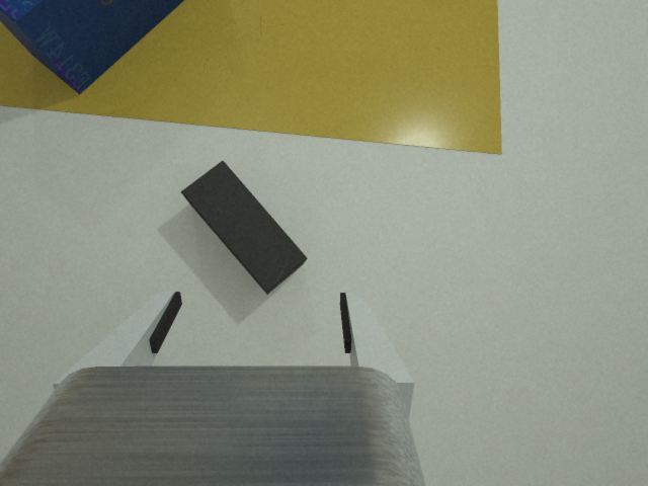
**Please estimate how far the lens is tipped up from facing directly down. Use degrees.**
12

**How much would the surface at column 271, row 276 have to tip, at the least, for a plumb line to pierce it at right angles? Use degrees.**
0

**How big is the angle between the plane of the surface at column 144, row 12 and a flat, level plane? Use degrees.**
90

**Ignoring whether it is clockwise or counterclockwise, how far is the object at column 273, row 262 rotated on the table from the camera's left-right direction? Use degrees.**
49

